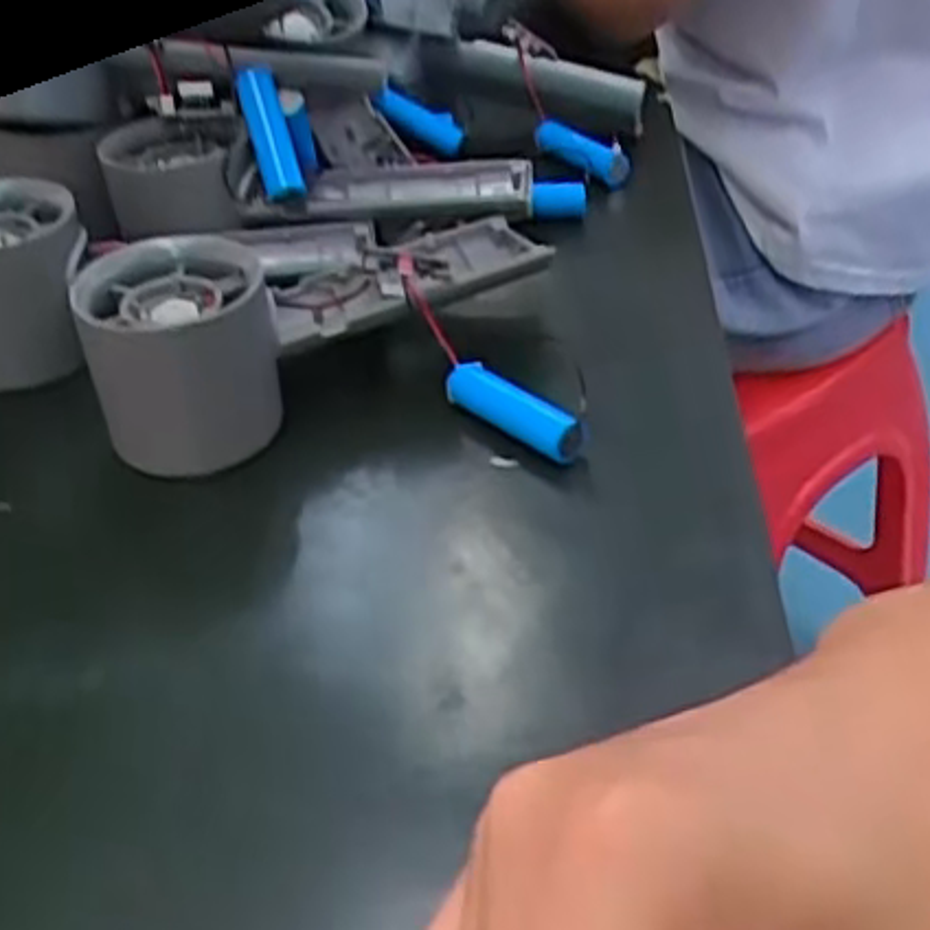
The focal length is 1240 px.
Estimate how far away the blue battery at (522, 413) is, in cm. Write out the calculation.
Endpoints: (448, 373), (580, 449)
Real span ≈ 4.7 cm
Span in pixels = √((580 − 448)² + (449 − 373)²) = 152 px
Distance = focal length × real span / span in pixels = 1240 × 4.7 / 152 = 38.3 cm
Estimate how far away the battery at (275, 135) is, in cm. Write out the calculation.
Endpoints: (248, 67), (288, 201)
Real span ≈ 5.1 cm
Span in pixels = √((288 − 248)² + (201 − 67)²) = 140 px
Distance = focal length × real span / span in pixels = 1240 × 5.1 / 140 = 45.2 cm
